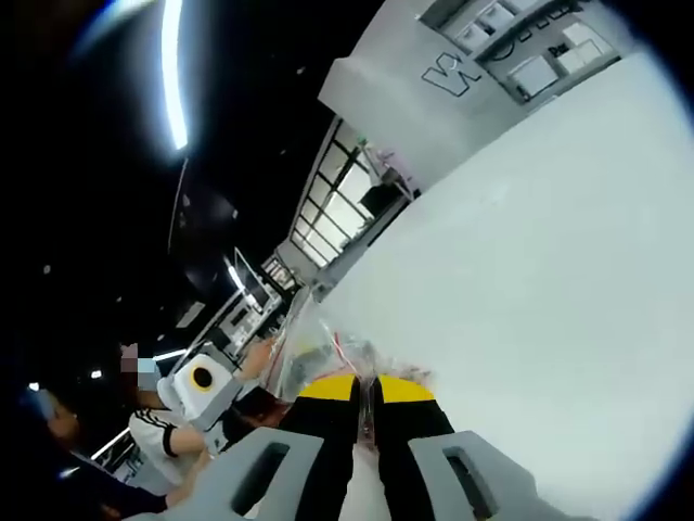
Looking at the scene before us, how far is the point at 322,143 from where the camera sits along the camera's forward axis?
3.758 meters

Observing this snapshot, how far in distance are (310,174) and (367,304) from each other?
14.936 ft

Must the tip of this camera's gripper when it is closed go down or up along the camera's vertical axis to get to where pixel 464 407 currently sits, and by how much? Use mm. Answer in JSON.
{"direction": "down", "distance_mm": 20}

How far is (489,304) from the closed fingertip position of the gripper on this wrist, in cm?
9.3

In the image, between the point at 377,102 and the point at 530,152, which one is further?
the point at 377,102

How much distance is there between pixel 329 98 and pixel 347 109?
1.117 ft

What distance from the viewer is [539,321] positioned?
9.8 cm

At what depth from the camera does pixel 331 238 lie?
528.7 centimetres

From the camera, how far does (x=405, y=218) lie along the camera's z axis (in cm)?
92.9

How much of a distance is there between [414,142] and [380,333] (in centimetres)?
267.1

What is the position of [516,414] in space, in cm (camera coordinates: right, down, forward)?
(7.2, 6.6, 7.0)

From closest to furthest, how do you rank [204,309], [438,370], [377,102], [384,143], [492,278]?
[438,370], [492,278], [377,102], [384,143], [204,309]

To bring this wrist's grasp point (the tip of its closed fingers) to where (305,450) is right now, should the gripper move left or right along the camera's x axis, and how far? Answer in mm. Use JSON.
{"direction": "left", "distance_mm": 27}

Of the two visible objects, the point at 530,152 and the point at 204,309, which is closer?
the point at 530,152

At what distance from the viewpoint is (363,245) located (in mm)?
2707

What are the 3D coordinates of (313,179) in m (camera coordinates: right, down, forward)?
(-0.948, -1.888, 4.507)

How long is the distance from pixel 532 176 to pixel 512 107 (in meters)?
2.437

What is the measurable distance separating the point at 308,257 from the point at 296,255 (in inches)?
12.26

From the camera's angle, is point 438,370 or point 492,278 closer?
point 438,370

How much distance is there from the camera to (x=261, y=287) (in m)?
0.784

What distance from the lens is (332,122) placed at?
3.373 m

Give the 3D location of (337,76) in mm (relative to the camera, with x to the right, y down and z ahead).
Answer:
(-271, -2470, 2152)

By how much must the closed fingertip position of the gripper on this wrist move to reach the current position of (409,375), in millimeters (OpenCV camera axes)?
(27, 25, 29)

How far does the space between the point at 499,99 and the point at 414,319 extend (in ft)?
8.761

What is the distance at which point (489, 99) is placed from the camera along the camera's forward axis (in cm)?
162.1

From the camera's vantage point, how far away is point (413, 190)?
274.6cm

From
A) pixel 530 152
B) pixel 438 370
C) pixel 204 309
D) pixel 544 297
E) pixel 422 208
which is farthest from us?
pixel 204 309
